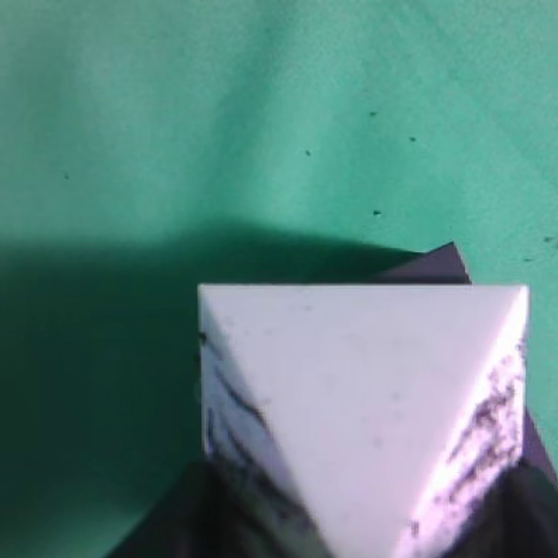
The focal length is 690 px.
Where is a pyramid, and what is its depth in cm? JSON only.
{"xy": [364, 407], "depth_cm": 10.2}
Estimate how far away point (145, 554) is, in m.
0.09
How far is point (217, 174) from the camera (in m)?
0.20
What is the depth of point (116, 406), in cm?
19.4
